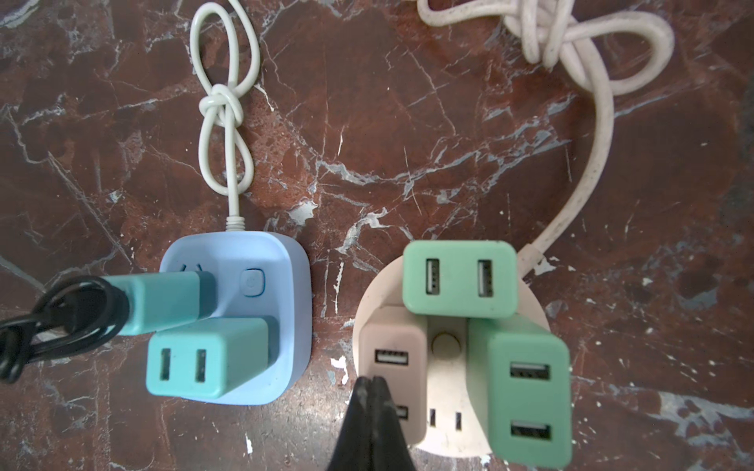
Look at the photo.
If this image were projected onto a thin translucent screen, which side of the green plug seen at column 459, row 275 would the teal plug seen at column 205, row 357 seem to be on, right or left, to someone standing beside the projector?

Left.

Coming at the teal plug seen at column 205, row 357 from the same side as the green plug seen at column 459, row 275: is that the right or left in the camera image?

Right.

